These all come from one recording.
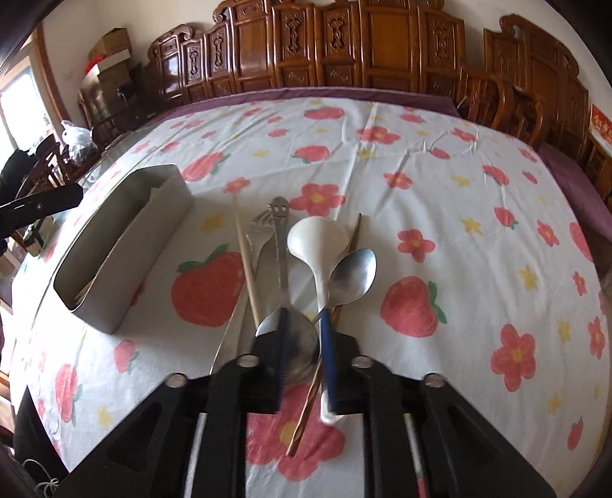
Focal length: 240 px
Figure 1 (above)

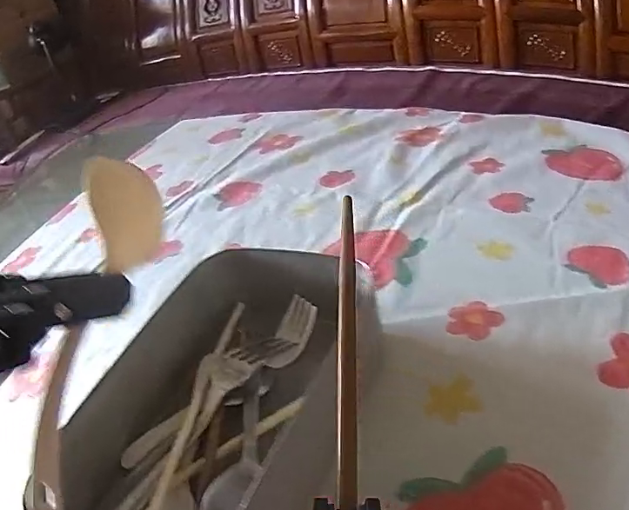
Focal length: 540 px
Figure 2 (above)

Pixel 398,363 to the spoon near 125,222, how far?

~173 mm.

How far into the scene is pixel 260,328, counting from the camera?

~351 mm.

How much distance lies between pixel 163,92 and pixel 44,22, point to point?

~538 mm.

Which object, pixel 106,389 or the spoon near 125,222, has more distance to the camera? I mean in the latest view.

Pixel 106,389.

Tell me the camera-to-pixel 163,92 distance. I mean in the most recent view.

~1583 mm.

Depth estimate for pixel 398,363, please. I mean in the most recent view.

~306 mm.

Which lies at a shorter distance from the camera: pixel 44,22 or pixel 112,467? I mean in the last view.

Pixel 112,467.

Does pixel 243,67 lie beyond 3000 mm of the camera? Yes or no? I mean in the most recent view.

No.

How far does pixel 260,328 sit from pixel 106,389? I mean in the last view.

~113 mm.

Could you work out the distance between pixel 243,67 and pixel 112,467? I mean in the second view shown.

~1425 mm.

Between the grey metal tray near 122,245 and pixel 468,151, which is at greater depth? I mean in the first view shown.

Pixel 468,151.

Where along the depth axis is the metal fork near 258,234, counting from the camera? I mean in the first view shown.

~216 mm.

